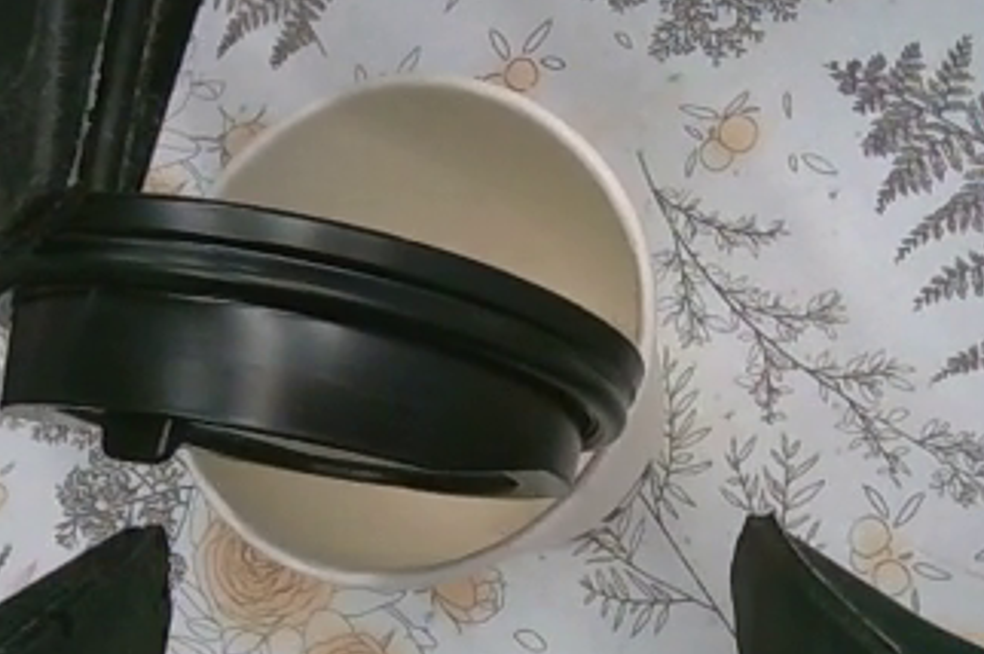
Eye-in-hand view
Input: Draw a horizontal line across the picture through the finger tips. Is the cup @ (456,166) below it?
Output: no
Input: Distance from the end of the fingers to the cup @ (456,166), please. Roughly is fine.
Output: 104mm
